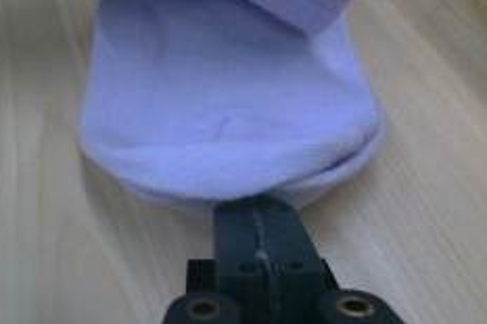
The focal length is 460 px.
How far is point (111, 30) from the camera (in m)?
0.14
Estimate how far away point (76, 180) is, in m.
0.13
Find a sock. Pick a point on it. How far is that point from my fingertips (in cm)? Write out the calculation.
Where the fingertips would meet: pixel (246, 235), depth ≈ 11.2 cm
Sock: pixel (230, 109), depth ≈ 11.3 cm
Ahead = object depth - fingertip depth = 11.3 - 11.2 = 0.1 cm
Right of the fingertips ≈ -0.4 cm
Down from the fingertips ≈ -3.1 cm
Straight-line distance = √(ahead² + right² + down²) = √(0.1² + (-0.4)² + (-3.1)²) = 3.1 cm
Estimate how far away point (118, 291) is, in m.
0.11
